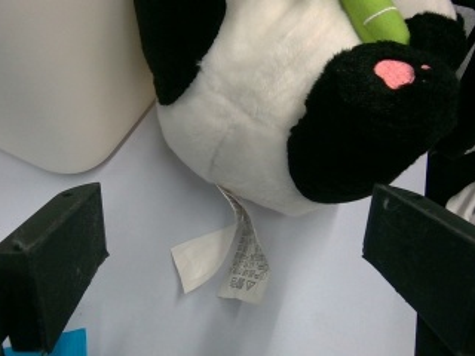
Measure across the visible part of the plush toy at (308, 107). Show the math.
Real size ≈ 13.7 cm
Edge pixels: (158, 107), (454, 107)
Apparent size = 454 - 158 = 296 px
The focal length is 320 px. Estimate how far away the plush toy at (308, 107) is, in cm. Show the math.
Depth = focal length × real size / apparent size = 320 × 13.7 / 296 = 14.8 cm
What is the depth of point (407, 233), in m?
0.080
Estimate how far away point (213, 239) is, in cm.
20.5
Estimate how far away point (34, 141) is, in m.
0.177
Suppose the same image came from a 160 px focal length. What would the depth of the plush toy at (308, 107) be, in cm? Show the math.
Depth = focal length × real size / apparent size = 160 × 13.7 / 296 = 7.4 cm
